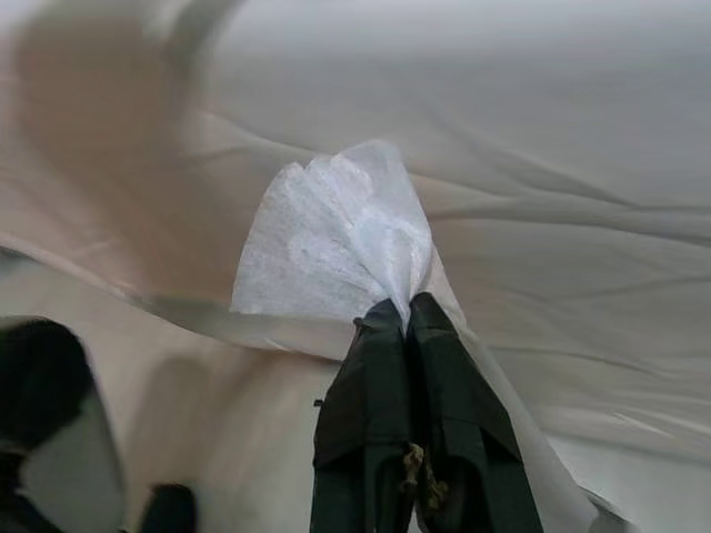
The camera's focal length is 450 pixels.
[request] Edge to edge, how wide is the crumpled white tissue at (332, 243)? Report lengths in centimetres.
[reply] 4 centimeters
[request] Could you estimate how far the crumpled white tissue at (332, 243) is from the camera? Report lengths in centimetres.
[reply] 12 centimeters
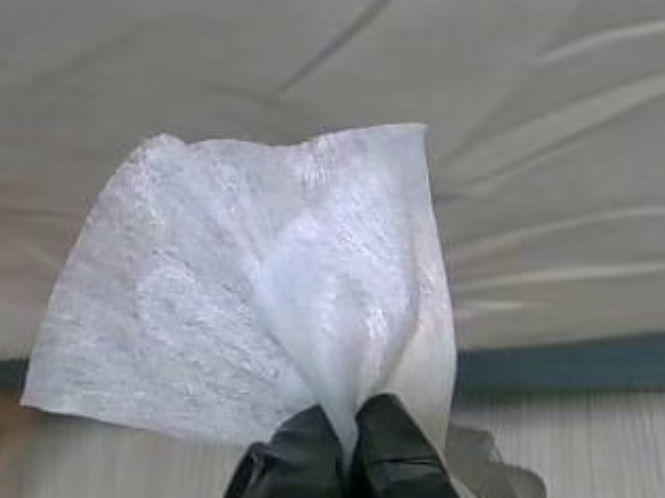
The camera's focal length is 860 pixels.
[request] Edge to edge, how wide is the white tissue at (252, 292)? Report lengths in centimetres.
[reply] 6 centimeters
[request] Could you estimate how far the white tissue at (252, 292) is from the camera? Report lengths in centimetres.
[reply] 11 centimeters
